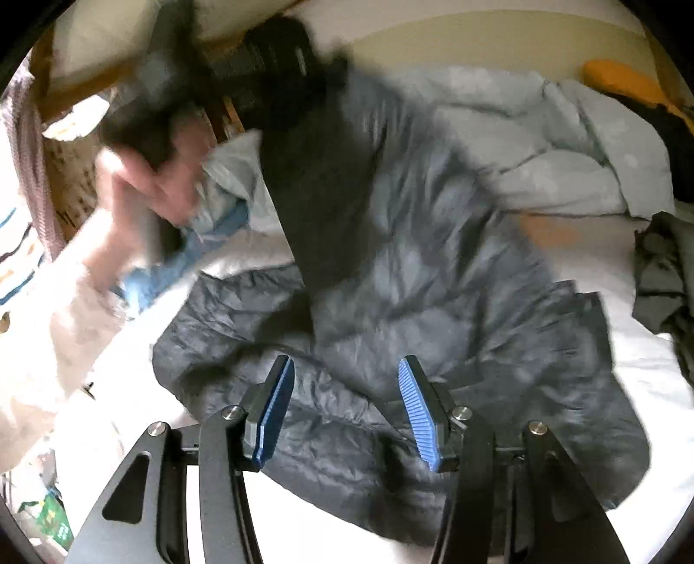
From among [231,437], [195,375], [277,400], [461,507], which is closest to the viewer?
[461,507]

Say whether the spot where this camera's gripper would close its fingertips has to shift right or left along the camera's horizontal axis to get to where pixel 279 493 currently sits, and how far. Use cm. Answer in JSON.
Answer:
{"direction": "left", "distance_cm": 5.9}

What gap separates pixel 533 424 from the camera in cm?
5.9

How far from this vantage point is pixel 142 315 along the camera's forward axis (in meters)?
0.582

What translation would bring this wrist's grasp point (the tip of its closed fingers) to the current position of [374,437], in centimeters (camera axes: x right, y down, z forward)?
(2.1, 8.2, 6.5)

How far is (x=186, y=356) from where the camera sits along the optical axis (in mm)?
326

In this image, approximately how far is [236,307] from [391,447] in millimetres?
286

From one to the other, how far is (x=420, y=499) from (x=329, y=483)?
72 mm

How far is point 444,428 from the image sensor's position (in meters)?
0.067

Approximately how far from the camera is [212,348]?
12.92 inches

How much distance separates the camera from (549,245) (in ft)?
1.007

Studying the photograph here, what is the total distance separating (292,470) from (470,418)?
0.188 m

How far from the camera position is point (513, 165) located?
35.3cm

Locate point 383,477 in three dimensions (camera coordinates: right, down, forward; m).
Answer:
(0.027, 0.138, 0.163)

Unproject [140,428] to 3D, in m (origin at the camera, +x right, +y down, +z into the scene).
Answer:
(-0.317, 0.210, 0.277)

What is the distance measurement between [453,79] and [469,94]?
0.048 meters

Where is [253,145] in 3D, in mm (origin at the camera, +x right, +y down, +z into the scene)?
(-306, -477, 740)

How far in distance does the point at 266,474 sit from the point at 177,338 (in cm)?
26.4

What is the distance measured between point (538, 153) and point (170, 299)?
892 millimetres

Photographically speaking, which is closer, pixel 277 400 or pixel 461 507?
pixel 461 507

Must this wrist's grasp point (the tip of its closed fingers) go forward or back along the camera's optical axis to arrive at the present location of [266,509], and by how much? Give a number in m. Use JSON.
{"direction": "forward", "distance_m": 0.036}

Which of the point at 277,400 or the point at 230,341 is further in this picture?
the point at 230,341

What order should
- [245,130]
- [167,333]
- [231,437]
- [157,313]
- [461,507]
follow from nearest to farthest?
1. [461,507]
2. [231,437]
3. [167,333]
4. [157,313]
5. [245,130]

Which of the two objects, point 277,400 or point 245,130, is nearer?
point 277,400

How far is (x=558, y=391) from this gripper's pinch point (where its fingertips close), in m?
0.178

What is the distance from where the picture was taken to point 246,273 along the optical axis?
439mm

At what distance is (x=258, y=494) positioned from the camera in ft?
0.587
